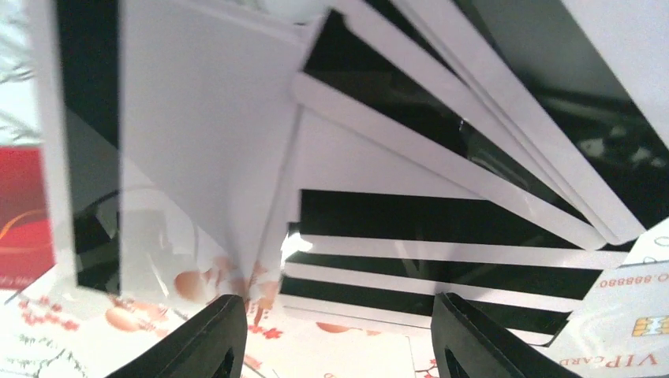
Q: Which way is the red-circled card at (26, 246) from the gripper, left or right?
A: Left
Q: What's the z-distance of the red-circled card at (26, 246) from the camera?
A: ~10.2cm
